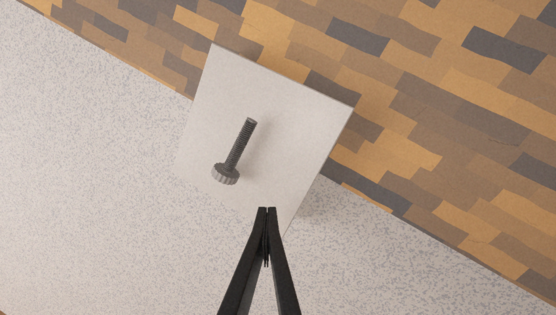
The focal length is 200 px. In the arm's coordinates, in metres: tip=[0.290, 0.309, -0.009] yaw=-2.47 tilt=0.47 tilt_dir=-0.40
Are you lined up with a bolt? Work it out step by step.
Bolt: at (227, 170)
Where the gripper would land: (275, 206)
Gap right in the picture ≈ -0.030 m
Gap up in the picture ≈ 0.029 m
Picture right, in the arm's axes = (cos(yaw), sin(yaw)) = (cos(-2.47), sin(-2.47)) = (-0.783, -0.622)
Picture up, in the arm's axes = (-sin(yaw), cos(yaw)) = (0.622, -0.783)
Move = gap right × picture right + gap up × picture up = -0.030 × (-0.783, -0.622) + 0.029 × (0.622, -0.783) = (0.042, -0.004) m
Target = tip + move = (0.290, 0.309) + (0.042, -0.004) = (0.332, 0.305) m
Length of the move = √(0.042² + (-0.004)²) = 0.042 m
Lined up (within 0.02 m)? 0.042 ≥ 0.02, so no
